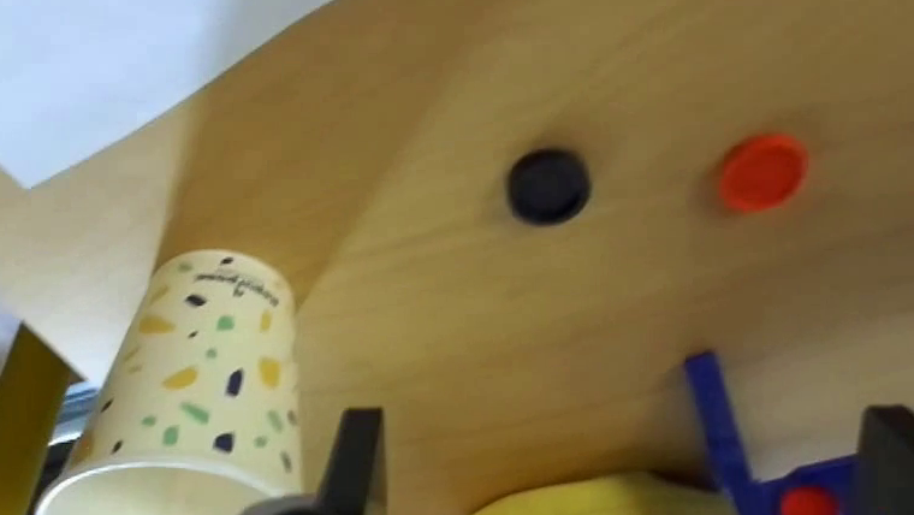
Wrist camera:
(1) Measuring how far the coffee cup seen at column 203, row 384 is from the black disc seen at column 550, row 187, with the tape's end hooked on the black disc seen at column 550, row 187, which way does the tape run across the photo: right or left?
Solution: Left
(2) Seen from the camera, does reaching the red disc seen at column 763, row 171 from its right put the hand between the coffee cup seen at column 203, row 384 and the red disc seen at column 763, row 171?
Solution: No
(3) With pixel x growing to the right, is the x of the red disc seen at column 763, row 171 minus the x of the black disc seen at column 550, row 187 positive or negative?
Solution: Positive
